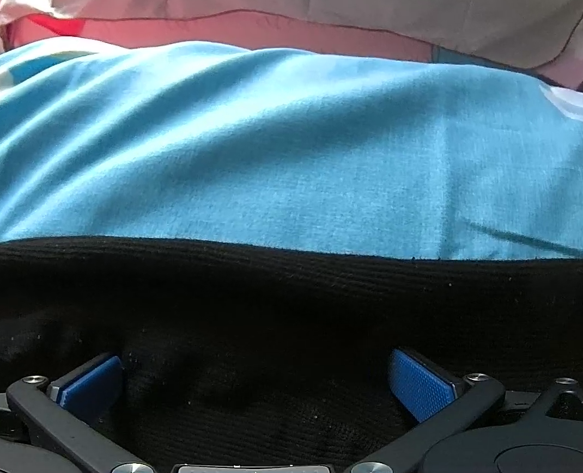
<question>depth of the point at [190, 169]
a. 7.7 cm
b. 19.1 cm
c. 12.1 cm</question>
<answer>b</answer>
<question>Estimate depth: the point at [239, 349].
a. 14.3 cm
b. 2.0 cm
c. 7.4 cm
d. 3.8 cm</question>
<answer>a</answer>
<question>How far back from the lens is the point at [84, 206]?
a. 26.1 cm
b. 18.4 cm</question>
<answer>b</answer>
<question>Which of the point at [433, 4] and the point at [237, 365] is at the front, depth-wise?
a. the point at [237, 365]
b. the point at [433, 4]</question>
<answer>a</answer>
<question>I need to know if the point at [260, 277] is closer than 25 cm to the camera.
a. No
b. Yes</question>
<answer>b</answer>
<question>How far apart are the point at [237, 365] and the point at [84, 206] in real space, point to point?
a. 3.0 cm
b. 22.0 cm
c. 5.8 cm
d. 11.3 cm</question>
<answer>d</answer>
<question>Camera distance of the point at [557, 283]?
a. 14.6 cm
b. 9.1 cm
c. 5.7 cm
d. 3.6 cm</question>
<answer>a</answer>
